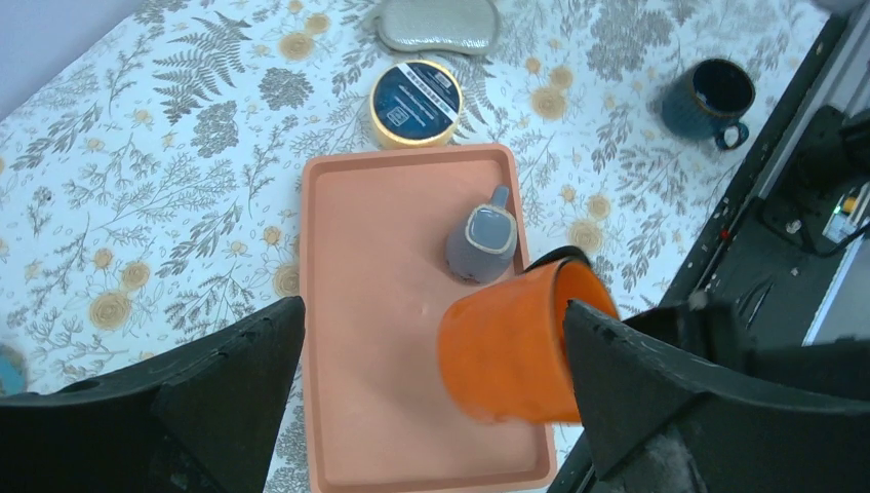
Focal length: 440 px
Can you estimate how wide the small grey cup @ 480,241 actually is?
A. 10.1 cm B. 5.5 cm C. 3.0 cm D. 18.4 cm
B.
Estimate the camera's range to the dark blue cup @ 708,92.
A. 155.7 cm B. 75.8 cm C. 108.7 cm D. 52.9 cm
D.
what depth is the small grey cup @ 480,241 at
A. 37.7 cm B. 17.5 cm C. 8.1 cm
A.
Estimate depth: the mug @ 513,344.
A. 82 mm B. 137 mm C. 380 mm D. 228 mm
D.
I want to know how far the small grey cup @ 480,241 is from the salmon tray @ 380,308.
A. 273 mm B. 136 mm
B.
